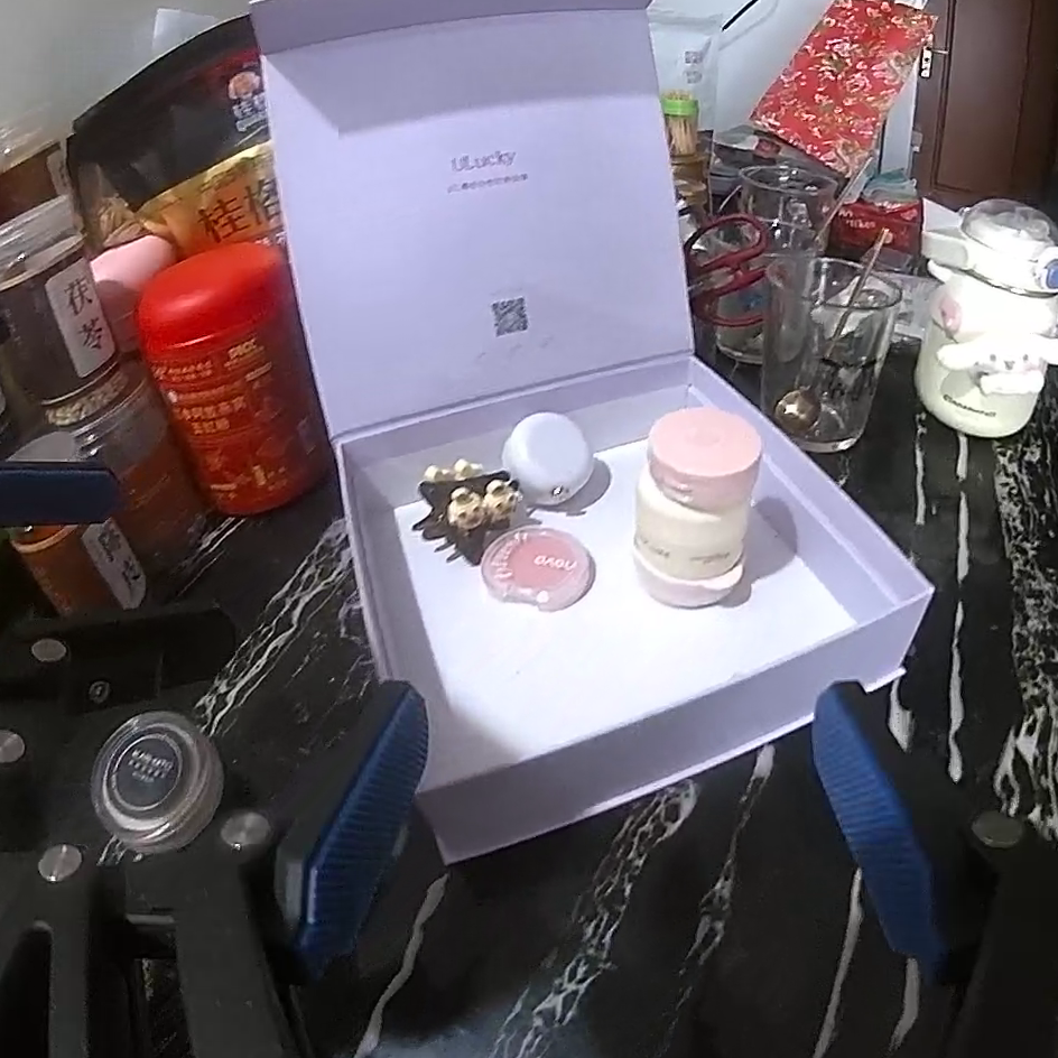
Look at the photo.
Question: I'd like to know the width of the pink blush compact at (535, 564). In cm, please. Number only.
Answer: 5.8

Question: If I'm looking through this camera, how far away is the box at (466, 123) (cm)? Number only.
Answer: 32.7

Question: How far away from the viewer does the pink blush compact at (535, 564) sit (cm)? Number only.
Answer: 35.1

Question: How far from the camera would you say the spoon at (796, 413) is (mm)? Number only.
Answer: 430

